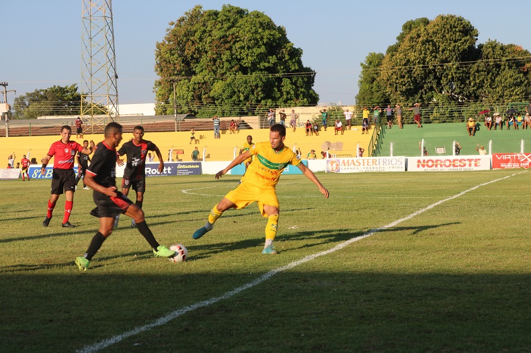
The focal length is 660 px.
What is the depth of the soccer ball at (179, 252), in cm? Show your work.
Endpoints: (178, 244), (178, 263)
Physical span ≈ 25.7 cm
Span in the image = 263 - 244 = 19 px
Distance = focal length · physical span / span in the image = 660 · 25.7 / 19 = 892.7 cm
